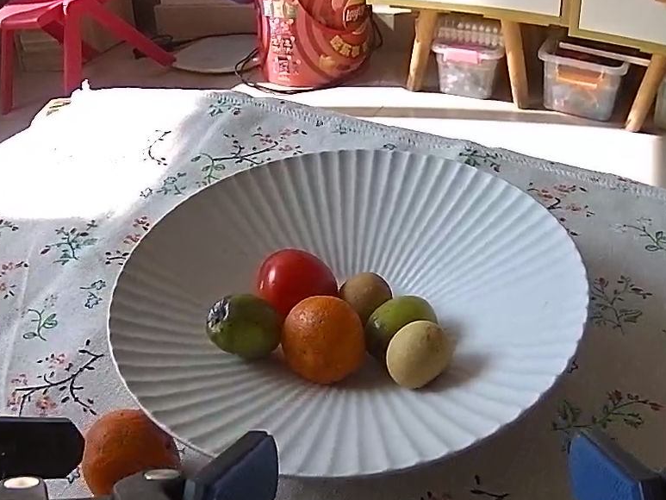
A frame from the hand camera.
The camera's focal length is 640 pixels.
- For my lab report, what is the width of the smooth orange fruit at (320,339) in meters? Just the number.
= 0.035
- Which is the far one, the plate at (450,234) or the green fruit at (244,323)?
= plate
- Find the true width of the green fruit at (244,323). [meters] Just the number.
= 0.032
